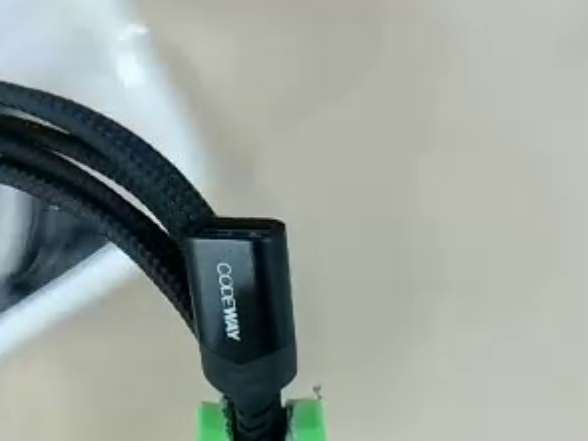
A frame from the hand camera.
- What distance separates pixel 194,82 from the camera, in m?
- approx. 0.429 meters
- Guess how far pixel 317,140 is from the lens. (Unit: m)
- approx. 0.415 meters
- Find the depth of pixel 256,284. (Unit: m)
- approx. 0.132 meters
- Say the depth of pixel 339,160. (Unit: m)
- approx. 0.412 meters
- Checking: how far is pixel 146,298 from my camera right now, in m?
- approx. 0.422 meters
